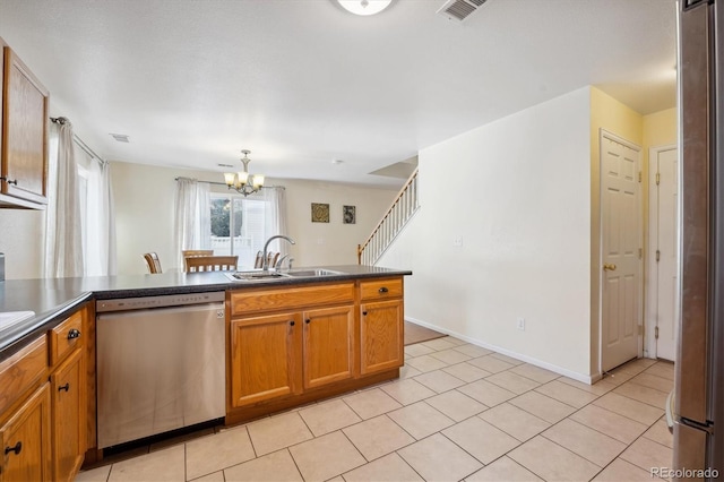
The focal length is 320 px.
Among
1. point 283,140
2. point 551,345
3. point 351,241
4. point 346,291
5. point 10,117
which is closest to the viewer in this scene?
point 10,117

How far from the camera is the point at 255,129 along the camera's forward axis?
11.9 ft

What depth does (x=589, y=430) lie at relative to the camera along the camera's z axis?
1961mm

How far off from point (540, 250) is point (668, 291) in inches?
53.7

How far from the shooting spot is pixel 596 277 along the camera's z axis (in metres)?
2.64

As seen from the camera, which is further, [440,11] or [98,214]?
[98,214]

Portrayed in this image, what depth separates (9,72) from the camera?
58.7 inches

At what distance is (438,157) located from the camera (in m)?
4.11

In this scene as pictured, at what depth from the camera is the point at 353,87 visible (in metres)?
2.65

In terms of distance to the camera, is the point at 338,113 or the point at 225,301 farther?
the point at 338,113

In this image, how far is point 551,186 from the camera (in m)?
2.85

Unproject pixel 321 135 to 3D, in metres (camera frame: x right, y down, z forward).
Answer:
(-0.49, -1.28, 3.85)

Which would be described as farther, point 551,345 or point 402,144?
point 402,144

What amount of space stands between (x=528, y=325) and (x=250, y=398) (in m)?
2.51

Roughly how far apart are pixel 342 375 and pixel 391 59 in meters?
2.30

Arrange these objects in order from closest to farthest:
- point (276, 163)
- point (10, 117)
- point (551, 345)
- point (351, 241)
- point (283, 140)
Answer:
point (10, 117)
point (551, 345)
point (283, 140)
point (276, 163)
point (351, 241)

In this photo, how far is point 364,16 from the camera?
1797 mm

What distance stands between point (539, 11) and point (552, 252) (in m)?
1.89

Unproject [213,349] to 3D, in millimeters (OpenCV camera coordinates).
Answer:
(-885, 643, 1895)

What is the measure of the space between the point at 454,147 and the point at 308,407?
319 cm

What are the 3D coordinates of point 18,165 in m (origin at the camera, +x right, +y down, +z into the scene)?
(-1.70, -0.37, 1.57)

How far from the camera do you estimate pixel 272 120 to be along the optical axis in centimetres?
337

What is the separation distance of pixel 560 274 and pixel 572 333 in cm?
50
